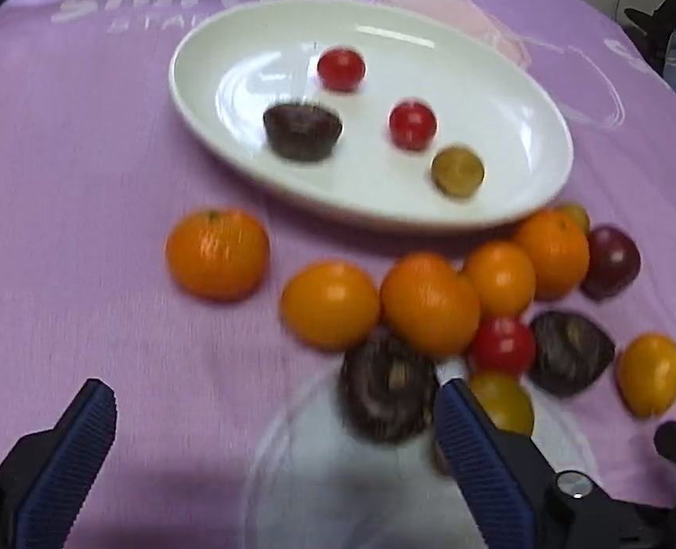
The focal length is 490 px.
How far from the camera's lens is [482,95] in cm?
33.6

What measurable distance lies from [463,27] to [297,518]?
1.419ft

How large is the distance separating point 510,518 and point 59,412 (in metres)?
0.163

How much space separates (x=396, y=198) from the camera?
25.4 centimetres

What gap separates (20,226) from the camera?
20.5 centimetres

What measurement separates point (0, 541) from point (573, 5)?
2.461 ft

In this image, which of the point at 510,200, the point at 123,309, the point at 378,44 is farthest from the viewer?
the point at 378,44

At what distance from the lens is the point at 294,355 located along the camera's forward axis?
19.7 cm

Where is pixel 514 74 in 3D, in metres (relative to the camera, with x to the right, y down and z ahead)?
(0.139, -0.150, 0.332)

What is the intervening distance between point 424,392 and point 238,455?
0.241 feet

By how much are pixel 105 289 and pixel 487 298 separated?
0.168 m

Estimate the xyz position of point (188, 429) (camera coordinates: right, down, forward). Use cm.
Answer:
(-5.5, 5.9, 16.9)

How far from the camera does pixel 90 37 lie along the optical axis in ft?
1.034

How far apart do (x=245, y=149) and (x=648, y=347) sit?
0.765 feet

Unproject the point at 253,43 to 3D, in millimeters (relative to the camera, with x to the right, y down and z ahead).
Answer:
(-57, -167, 317)

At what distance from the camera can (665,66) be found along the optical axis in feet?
2.870

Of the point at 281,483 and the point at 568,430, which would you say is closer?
the point at 281,483

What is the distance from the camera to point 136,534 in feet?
0.464

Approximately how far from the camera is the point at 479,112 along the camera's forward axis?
324 millimetres

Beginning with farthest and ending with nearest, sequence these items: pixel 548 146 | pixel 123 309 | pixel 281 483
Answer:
pixel 548 146 → pixel 123 309 → pixel 281 483

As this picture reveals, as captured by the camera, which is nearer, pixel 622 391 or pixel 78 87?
pixel 622 391

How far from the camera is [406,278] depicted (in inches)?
7.43

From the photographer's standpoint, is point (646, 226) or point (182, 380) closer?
point (182, 380)
